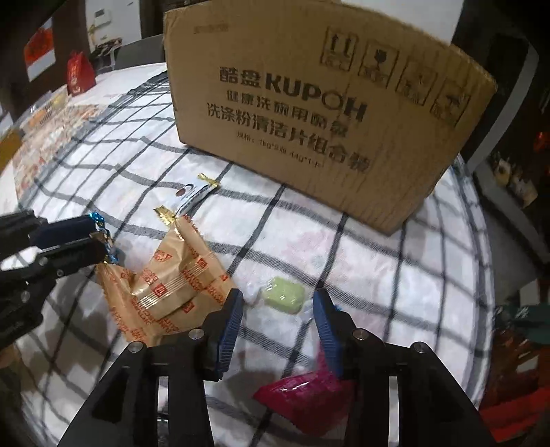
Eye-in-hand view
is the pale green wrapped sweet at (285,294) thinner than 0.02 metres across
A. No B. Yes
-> A
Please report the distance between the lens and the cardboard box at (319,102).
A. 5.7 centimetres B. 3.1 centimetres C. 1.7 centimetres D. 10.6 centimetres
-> D
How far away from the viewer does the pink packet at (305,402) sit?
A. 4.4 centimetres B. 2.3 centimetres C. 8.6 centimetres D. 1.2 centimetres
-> C
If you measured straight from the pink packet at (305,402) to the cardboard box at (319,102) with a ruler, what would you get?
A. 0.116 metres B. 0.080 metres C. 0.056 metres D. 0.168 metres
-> D
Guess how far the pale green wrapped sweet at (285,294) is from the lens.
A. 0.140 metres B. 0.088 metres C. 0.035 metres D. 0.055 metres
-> A
